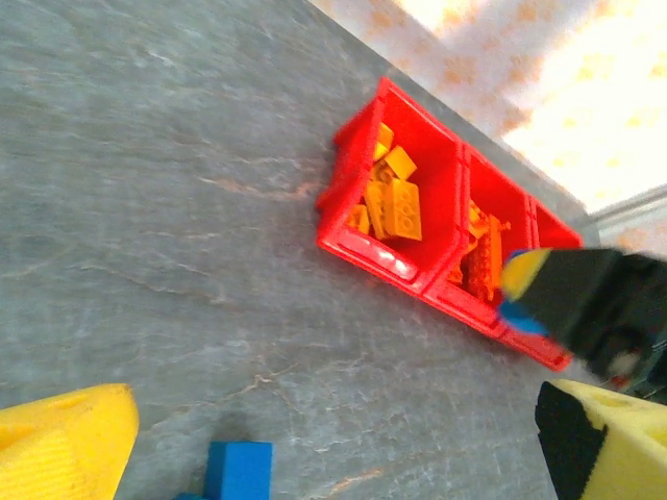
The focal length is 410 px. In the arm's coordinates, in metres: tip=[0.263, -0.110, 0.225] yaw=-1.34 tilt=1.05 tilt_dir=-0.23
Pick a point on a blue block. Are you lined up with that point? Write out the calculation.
Blue block: at (240, 466)
Spot straight below the gripper: (127, 428)
Error right in the picture ≈ 0.063 m
Error up in the picture ≈ -0.021 m
Picture right, in the arm's axes = (cos(yaw), sin(yaw)) = (cos(-1.34), sin(-1.34)) = (0.229, -0.973)
Picture up, in the arm's axes = (-sin(yaw), cos(yaw)) = (0.973, 0.229)
Move = error right * picture right + error up * picture up = 0.063 * (0.229, -0.973) + (-0.021) * (0.973, 0.229) = (-0.006, -0.066) m
Goal = tip + move = (0.263, -0.110) + (-0.006, -0.066) = (0.257, -0.176) m
Length of the move = sqrt((-0.006)^2 + (-0.066)^2) = 0.066 m
Lined up (within 0.02 m)? 0.066 >= 0.02, so no
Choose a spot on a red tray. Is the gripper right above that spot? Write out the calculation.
Red tray: at (452, 174)
Spot straight below the gripper: (127, 428)
Error right in the picture ≈ 0.252 m
Error up in the picture ≈ 0.244 m
Picture right, in the arm's axes = (cos(yaw), sin(yaw)) = (cos(-1.34), sin(-1.34)) = (0.229, -0.973)
Picture up, in the arm's axes = (-sin(yaw), cos(yaw)) = (0.973, 0.229)
Move = error right * picture right + error up * picture up = 0.252 * (0.229, -0.973) + 0.244 * (0.973, 0.229) = (0.295, -0.189) m
Goal = tip + move = (0.263, -0.110) + (0.295, -0.189) = (0.558, -0.299) m
Length of the move = sqrt(0.295^2 + (-0.189)^2) = 0.350 m
Lined up (within 0.02 m)? 0.350 >= 0.02, so no
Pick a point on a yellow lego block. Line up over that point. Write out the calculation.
Yellow lego block: at (401, 213)
Spot straight below the gripper: (127, 428)
Error right in the picture ≈ 0.212 m
Error up in the picture ≈ 0.202 m
Picture right, in the arm's axes = (cos(yaw), sin(yaw)) = (cos(-1.34), sin(-1.34)) = (0.229, -0.973)
Picture up, in the arm's axes = (-sin(yaw), cos(yaw)) = (0.973, 0.229)
Move = error right * picture right + error up * picture up = 0.212 * (0.229, -0.973) + 0.202 * (0.973, 0.229) = (0.245, -0.160) m
Goal = tip + move = (0.263, -0.110) + (0.245, -0.160) = (0.508, -0.270) m
Length of the move = sqrt(0.245^2 + (-0.160)^2) = 0.293 m
Lined up already (within 0.02 m)? 0.293 >= 0.02, so no
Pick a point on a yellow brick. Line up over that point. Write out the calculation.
Yellow brick: at (357, 219)
Spot straight below the gripper: (127, 428)
Error right in the picture ≈ 0.163 m
Error up in the picture ≈ 0.185 m
Picture right, in the arm's axes = (cos(yaw), sin(yaw)) = (cos(-1.34), sin(-1.34)) = (0.229, -0.973)
Picture up, in the arm's axes = (-sin(yaw), cos(yaw)) = (0.973, 0.229)
Move = error right * picture right + error up * picture up = 0.163 * (0.229, -0.973) + 0.185 * (0.973, 0.229) = (0.217, -0.116) m
Goal = tip + move = (0.263, -0.110) + (0.217, -0.116) = (0.480, -0.226) m
Length of the move = sqrt(0.217^2 + (-0.116)^2) = 0.246 m
Lined up already (within 0.02 m)? 0.246 >= 0.02, so no
